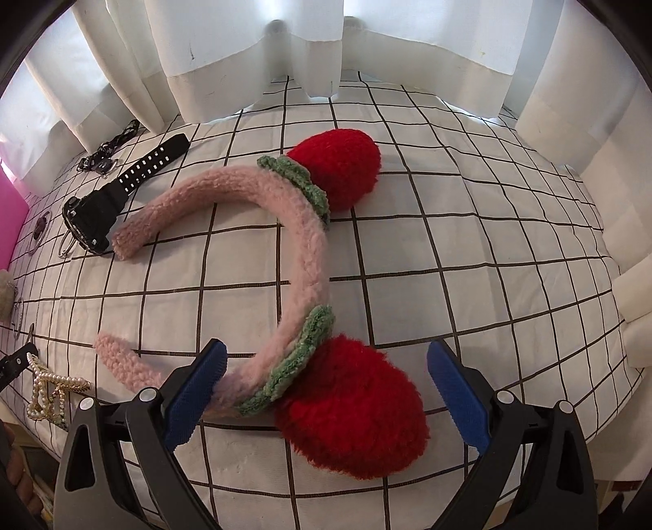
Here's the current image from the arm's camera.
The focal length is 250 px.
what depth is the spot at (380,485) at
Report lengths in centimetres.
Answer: Approx. 9.4cm.
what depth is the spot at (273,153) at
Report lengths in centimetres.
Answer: Approx. 18.0cm.
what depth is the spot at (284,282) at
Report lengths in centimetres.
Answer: Approx. 13.7cm.
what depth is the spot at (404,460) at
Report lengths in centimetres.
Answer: Approx. 7.8cm.
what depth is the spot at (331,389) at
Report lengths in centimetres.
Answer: Approx. 8.5cm.
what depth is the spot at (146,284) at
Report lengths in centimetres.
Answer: Approx. 13.6cm.
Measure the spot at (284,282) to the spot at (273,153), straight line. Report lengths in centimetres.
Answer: Approx. 11.3cm.
